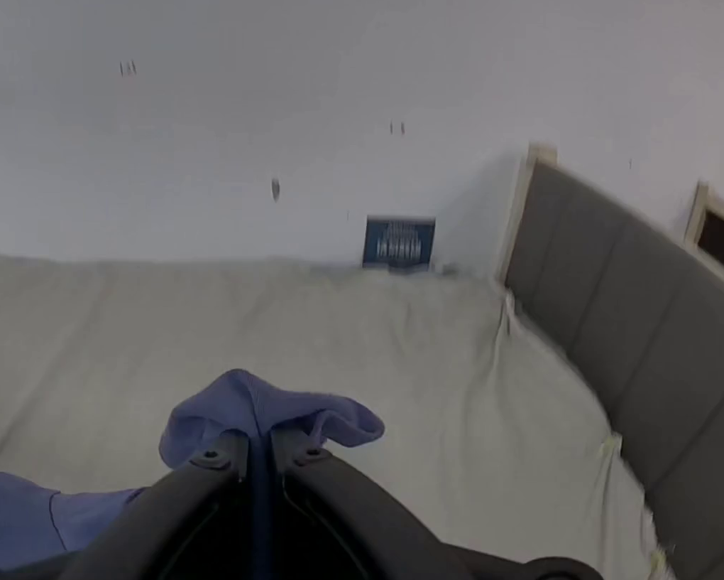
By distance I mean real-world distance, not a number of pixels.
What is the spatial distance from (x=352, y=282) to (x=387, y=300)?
10.1cm

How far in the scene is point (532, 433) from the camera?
1.927 ft

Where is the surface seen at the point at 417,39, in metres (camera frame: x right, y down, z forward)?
(0.147, -0.538, 0.777)

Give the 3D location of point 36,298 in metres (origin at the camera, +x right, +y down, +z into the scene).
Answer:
(-0.712, 0.035, 0.692)

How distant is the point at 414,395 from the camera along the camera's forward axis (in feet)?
2.121

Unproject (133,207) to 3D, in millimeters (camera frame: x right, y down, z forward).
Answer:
(-545, -195, 845)

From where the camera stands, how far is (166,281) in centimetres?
83.8

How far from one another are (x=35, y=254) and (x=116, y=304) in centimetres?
40.4

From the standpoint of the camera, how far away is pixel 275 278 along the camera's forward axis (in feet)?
2.997

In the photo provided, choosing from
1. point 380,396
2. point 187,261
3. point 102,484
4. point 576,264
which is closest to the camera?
point 102,484

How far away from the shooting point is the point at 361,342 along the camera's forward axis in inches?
29.56

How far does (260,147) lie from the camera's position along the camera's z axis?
838 mm

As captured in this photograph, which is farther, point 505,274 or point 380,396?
point 505,274

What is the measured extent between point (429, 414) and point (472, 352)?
189mm

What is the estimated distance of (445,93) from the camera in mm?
847

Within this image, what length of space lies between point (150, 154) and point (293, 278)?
0.445m

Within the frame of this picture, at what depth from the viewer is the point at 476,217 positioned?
1.007 m

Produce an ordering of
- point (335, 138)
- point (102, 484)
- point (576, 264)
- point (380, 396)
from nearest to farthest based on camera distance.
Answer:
point (102, 484) < point (380, 396) < point (576, 264) < point (335, 138)

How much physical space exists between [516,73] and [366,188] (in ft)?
1.529

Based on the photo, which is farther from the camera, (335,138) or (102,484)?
(335,138)

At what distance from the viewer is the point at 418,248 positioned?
1025 millimetres

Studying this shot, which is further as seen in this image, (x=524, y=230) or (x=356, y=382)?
(x=524, y=230)

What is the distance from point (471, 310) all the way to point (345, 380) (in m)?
0.367
